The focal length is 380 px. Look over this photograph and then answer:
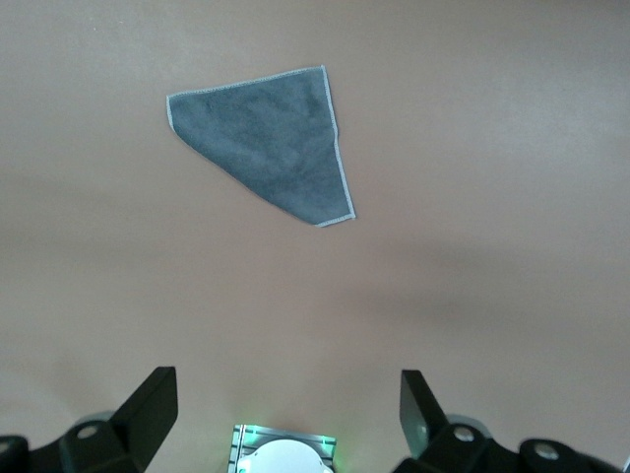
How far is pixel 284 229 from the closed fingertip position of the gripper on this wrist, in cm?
45.4

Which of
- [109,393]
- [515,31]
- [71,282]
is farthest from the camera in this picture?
[109,393]

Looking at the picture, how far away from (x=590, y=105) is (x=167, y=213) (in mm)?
664

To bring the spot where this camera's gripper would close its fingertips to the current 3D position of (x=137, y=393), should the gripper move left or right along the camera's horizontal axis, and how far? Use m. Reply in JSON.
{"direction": "left", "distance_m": 0.049}

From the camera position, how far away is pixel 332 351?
671mm

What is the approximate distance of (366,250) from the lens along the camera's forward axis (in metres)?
0.62

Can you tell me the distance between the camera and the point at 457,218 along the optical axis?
608mm

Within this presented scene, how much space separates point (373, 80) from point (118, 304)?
1.796 ft

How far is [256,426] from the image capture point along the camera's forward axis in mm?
712

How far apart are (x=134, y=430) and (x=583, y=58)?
0.69m

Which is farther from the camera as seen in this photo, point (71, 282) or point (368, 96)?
point (71, 282)

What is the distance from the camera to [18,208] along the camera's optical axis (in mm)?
595

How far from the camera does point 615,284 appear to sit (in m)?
0.64

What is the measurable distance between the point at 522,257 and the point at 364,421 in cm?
40.8

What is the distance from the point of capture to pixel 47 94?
550 millimetres

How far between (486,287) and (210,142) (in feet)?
1.66

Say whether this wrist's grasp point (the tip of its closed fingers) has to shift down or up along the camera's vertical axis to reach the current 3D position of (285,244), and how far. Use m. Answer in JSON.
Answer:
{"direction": "up", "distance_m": 0.049}

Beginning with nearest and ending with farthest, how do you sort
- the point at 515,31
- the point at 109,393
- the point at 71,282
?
the point at 515,31
the point at 71,282
the point at 109,393

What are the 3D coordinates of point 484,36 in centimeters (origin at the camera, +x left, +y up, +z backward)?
(-23.8, 28.5, -53.6)

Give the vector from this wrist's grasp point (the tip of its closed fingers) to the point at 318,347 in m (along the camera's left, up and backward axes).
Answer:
(-0.012, -0.132, -0.504)

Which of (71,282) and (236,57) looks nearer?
(236,57)

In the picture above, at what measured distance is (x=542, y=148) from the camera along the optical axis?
57.9 cm

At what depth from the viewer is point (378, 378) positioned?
27.05 inches

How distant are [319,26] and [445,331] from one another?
52.7 centimetres

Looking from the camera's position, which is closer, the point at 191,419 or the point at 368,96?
the point at 368,96

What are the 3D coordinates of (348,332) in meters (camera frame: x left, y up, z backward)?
(-0.055, -0.164, -0.661)

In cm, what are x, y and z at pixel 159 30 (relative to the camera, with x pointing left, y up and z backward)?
(22.1, 29.2, -53.0)
